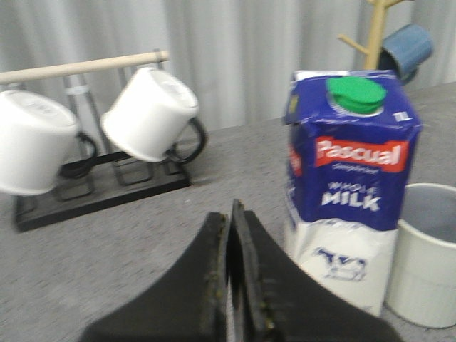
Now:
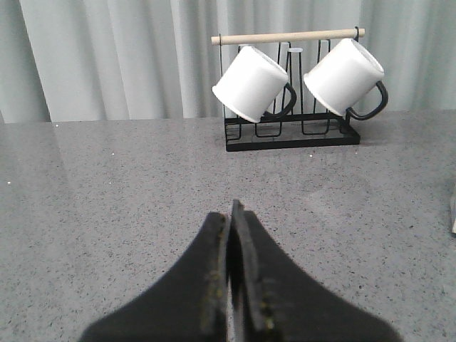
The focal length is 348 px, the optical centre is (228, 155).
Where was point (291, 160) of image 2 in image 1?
[105, 232]
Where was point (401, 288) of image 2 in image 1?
out of view
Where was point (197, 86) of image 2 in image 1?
out of view
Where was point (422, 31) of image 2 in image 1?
[239, 40]
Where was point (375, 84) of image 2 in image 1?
[187, 123]
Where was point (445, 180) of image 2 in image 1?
[279, 225]
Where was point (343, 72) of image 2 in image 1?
[145, 114]
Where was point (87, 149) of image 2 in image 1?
out of view
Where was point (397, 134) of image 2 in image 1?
[231, 161]
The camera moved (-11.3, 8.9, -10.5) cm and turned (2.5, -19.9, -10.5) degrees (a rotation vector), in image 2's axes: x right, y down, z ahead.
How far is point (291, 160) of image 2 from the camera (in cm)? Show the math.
Same point in image 1: (105, 232)
Lens distortion: small
Without the rotation = (105, 232) rotated by (-2.5, 19.9, 10.5) degrees = (217, 231)
Shift in x = 217 - 291 = -74 px
Pixels from centre = 217 - 228 = -11 px
Depth = (focal length × move right - pixels from centre × move ahead) / shift = (348 × (-11.3) - (-11) × (-10.5)) / (-74) = (-3932.4 - 115.5) / (-74) = -4047.9 / (-74) = 54.7 cm
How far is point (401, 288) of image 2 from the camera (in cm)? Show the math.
Same point in image 1: out of view, so can't triangulate
Depth ≈ 31.5 cm
